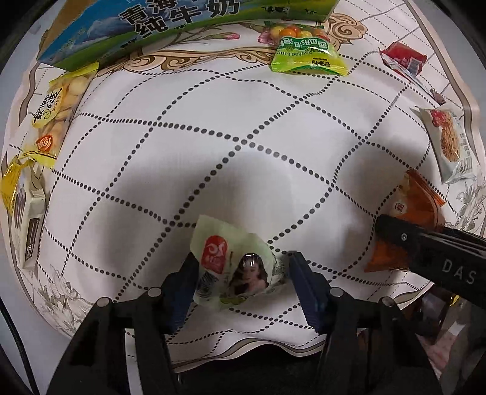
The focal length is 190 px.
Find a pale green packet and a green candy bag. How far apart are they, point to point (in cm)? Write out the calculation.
Pale green packet: at (238, 266), depth ≈ 8.6 cm
Green candy bag: at (314, 54), depth ≈ 11.3 cm
Offset in the image plane ≈ 17.3 cm
Depth offset = 11.3 − 8.6 = 2.7 cm
Distance = √(offset in the image plane² + depth offset²) = √(17.3² + 2.7²) = 17.5 cm
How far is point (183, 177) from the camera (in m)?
0.090
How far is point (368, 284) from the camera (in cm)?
11.3
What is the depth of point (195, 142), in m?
0.091
